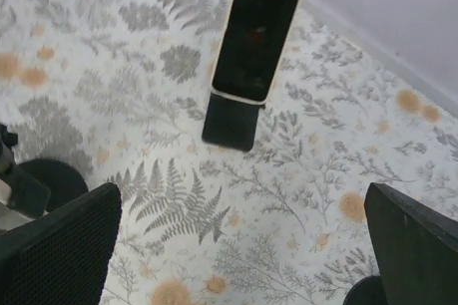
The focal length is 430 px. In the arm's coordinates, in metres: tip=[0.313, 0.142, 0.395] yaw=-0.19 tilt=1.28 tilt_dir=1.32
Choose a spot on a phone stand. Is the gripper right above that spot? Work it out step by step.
Phone stand: at (229, 132)
Where the gripper would land: (182, 282)
Error right in the picture ~ 0.052 m
Error up in the picture ~ 0.193 m
Picture right, in the arm's axes = (cos(yaw), sin(yaw)) = (cos(-0.19), sin(-0.19)) = (0.982, -0.189)
Picture up, in the arm's axes = (-sin(yaw), cos(yaw)) = (0.189, 0.982)
Move = error right * picture right + error up * picture up = 0.052 * (0.982, -0.189) + 0.193 * (0.189, 0.982) = (0.088, 0.180) m
New position = tip + move = (0.313, 0.142) + (0.088, 0.180) = (0.401, 0.322) m
Distance to move = sqrt(0.088**2 + 0.180**2) = 0.200 m
Lined up (within 0.02 m)? 0.200 >= 0.02, so no
